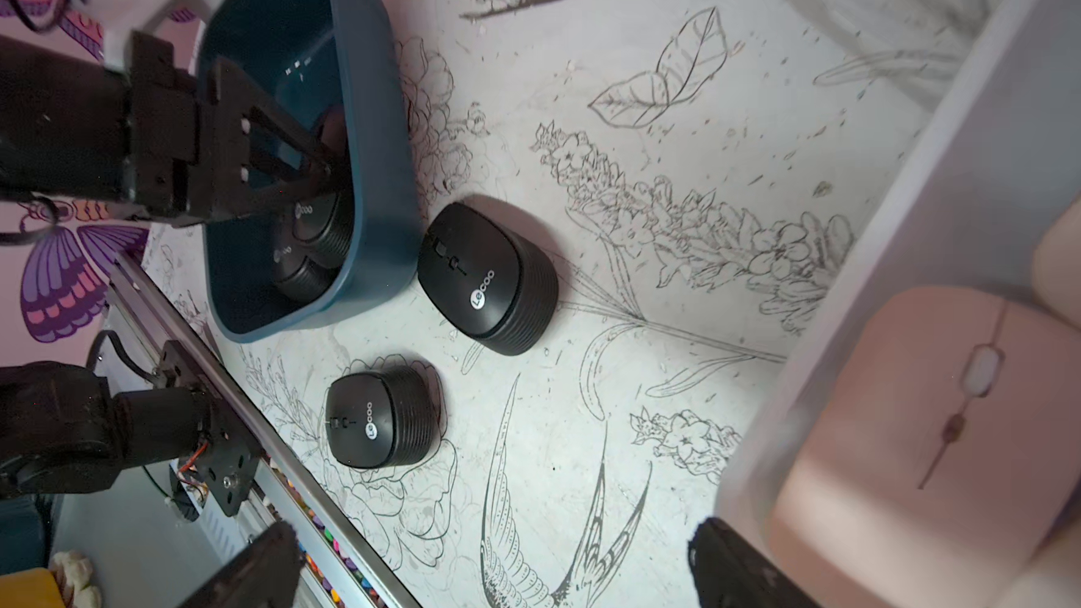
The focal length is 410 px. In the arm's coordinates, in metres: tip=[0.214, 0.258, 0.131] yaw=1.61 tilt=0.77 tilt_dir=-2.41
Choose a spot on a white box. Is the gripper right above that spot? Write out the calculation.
White box: at (907, 174)
Where the gripper would land: (631, 448)
Offset right in the picture ~ 0.087 m
Offset up in the picture ~ 0.084 m
Picture right, in the arm's axes = (cos(yaw), sin(yaw)) = (cos(1.61), sin(1.61)) = (-0.039, 0.999)
Picture up, in the arm's axes = (-sin(yaw), cos(yaw)) = (-0.999, -0.039)
Move = offset right * picture right + offset up * picture up = 0.087 * (-0.039, 0.999) + 0.084 * (-0.999, -0.039) = (-0.087, 0.084) m
New position = tip + move = (0.214, 0.258) + (-0.087, 0.084) = (0.127, 0.342) m
Length of the move = sqrt((-0.087)**2 + 0.084**2) = 0.121 m
Lined up (within 0.02 m)? 0.121 >= 0.02, so no
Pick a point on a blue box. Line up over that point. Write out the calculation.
Blue box: at (391, 160)
Where the gripper would land: (631, 448)
Offset right in the picture ~ -0.127 m
Offset up in the picture ~ 0.150 m
Picture right, in the arm's axes = (cos(yaw), sin(yaw)) = (cos(1.61), sin(1.61)) = (-0.039, 0.999)
Picture up, in the arm's axes = (-sin(yaw), cos(yaw)) = (-0.999, -0.039)
Move = offset right * picture right + offset up * picture up = -0.127 * (-0.039, 0.999) + 0.150 * (-0.999, -0.039) = (-0.145, -0.133) m
New position = tip + move = (0.214, 0.258) + (-0.145, -0.133) = (0.069, 0.125) m
Length of the move = sqrt((-0.145)**2 + (-0.133)**2) = 0.197 m
Lined up before the move (within 0.02 m)? 0.197 >= 0.02, so no
